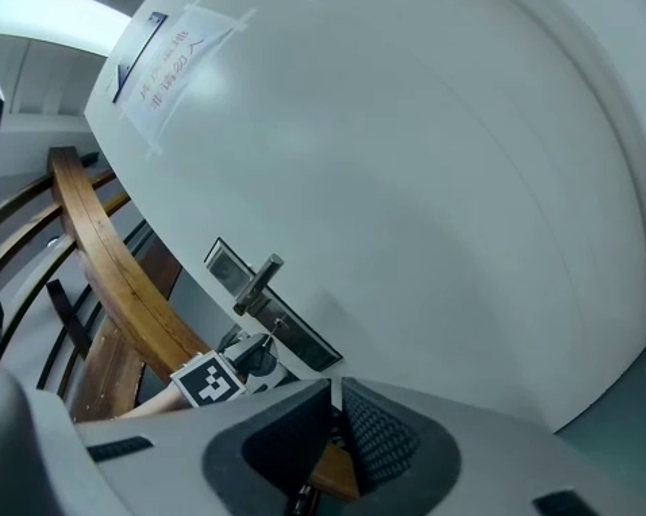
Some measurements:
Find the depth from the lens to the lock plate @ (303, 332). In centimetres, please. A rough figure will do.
38 centimetres, roughly.
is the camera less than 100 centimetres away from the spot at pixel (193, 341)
yes
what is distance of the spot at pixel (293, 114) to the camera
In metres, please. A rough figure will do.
Depth: 0.30 metres.
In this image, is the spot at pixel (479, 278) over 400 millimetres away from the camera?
no
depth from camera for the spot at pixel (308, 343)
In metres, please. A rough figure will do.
I'd estimate 0.39 metres.
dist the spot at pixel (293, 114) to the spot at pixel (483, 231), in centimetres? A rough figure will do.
About 35 centimetres, straight-line.
